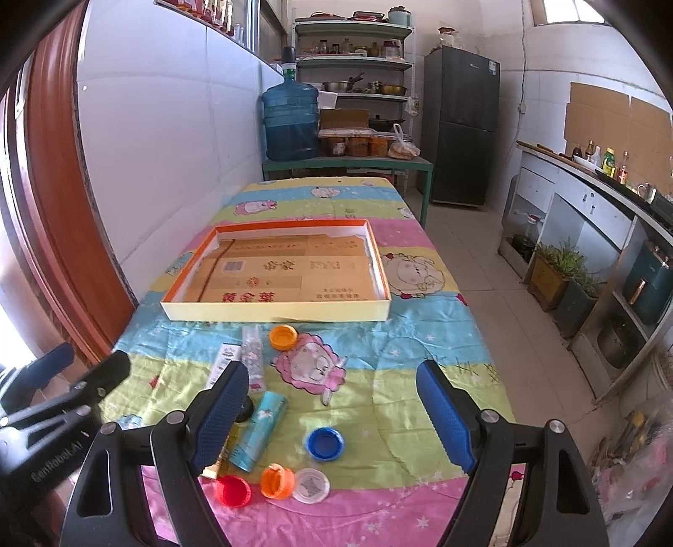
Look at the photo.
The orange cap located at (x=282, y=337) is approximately 34 mm in width.
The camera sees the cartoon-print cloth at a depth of 293 mm.
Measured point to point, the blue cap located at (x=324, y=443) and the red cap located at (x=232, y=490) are 94 mm apart.
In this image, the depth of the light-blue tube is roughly 198 mm.
